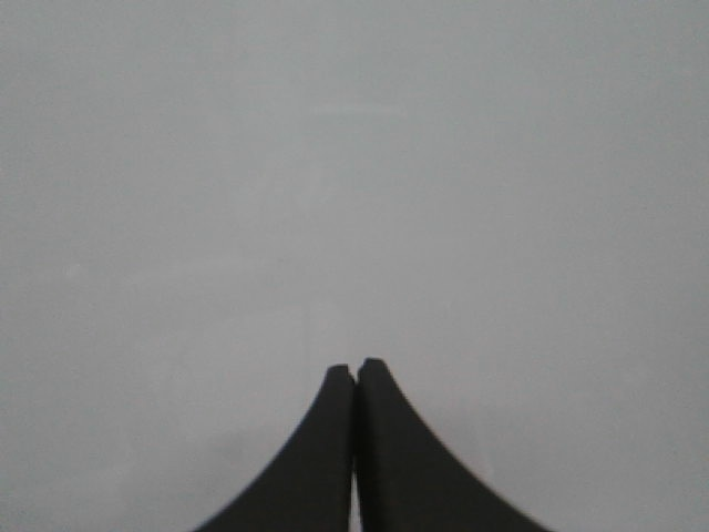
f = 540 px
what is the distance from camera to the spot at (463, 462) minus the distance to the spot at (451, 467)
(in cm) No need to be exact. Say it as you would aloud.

Sixteen centimetres.

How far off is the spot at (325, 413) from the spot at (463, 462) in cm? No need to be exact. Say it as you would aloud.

Seventeen centimetres.

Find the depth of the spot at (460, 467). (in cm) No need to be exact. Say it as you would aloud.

Eight centimetres.

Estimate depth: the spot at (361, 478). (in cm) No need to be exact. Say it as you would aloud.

Nine centimetres.

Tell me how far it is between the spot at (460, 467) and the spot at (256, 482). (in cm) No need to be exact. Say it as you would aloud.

Three centimetres.

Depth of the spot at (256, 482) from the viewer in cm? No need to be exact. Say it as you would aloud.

Seven centimetres.

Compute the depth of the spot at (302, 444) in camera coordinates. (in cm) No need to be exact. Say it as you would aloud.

Eight centimetres.

